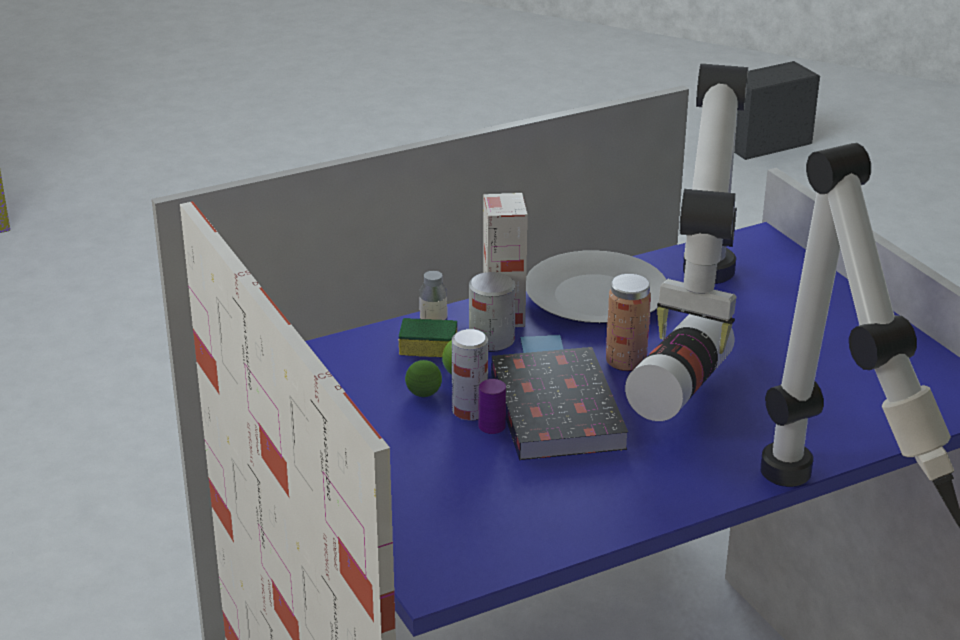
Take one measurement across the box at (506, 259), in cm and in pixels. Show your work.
Real span: about 6.9 cm
Edge pixels: (483, 259), (526, 260)
Apparent span = sqrt((526 - 483)^2 + (260 - 259)^2) = 43 px
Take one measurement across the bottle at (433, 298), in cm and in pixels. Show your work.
Real span: about 7.8 cm
Edge pixels: (433, 271), (433, 318)
Apparent span = 318 - 271 = 47 px
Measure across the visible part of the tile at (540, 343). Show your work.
Real span: about 6.3 cm
Edge pixels: (522, 345), (561, 341)
Apparent span = sqrt((561 - 522)^2 + (345 - 341)^2) = 39 px
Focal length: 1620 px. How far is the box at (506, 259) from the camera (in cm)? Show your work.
Depth = focal length * real span / apparent span = 1620 * 6.9 / 43 = 260.0 cm
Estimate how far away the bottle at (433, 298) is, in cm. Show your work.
Depth = focal length * real span / apparent span = 1620 * 7.8 / 47 = 268.9 cm
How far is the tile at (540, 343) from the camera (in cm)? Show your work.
Depth = focal length * real span / apparent span = 1620 * 6.3 / 39 = 261.7 cm
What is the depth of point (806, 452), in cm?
231.1
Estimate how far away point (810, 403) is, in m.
2.24
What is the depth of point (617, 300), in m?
2.49
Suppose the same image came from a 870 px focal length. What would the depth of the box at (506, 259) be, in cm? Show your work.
Depth = focal length * real span / apparent span = 870 * 6.9 / 43 = 139.6 cm
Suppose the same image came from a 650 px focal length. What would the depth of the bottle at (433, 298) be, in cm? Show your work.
Depth = focal length * real span / apparent span = 650 * 7.8 / 47 = 107.9 cm
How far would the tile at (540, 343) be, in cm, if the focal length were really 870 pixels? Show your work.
Depth = focal length * real span / apparent span = 870 * 6.3 / 39 = 140.5 cm
